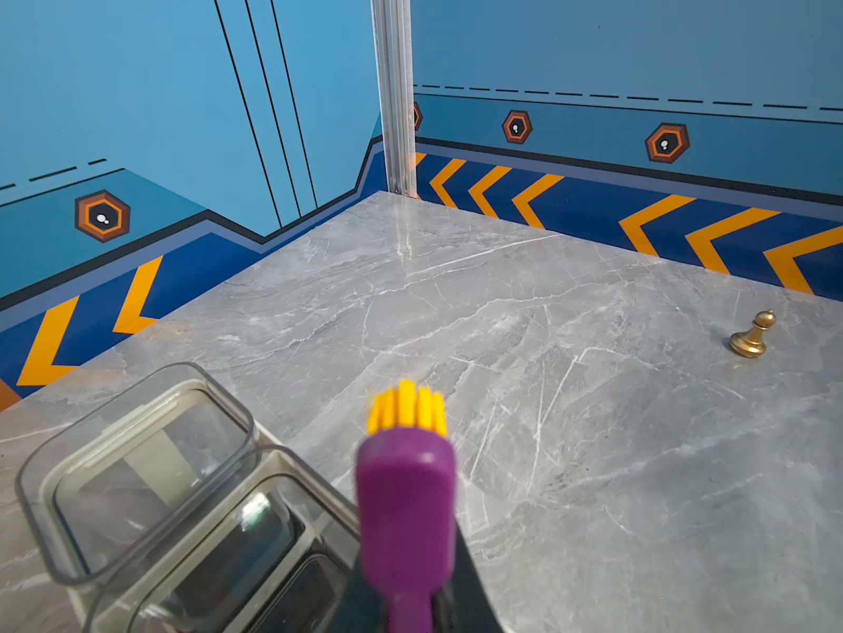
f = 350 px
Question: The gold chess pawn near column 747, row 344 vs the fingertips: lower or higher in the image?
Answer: Higher

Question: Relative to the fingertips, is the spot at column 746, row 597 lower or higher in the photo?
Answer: Lower

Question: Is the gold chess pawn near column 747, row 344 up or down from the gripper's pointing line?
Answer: Down

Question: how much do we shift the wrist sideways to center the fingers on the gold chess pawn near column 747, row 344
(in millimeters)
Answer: Right by 299 millimeters

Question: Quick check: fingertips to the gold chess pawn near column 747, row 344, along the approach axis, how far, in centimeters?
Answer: 20.9 centimeters

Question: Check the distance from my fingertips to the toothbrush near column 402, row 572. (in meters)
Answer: 0.045 meters

